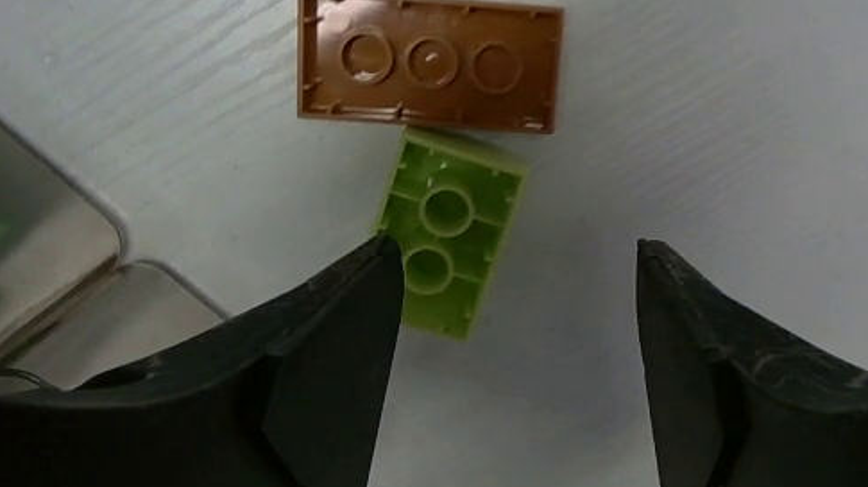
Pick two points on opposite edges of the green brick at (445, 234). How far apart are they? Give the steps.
Physical size ≈ 3.0 cm
Endpoints: (381, 214), (499, 251)
Apparent size = √((499 − 381)² + (251 − 214)²) = 124 px
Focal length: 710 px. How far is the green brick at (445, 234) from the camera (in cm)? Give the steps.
Depth = focal length × physical size / apparent size = 710 × 3.0 / 124 = 17.2 cm
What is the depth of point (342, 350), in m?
0.107
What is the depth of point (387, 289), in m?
0.137
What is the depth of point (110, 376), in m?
0.077
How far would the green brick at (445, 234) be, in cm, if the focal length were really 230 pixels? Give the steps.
Depth = focal length × physical size / apparent size = 230 × 3.0 / 124 = 5.6 cm
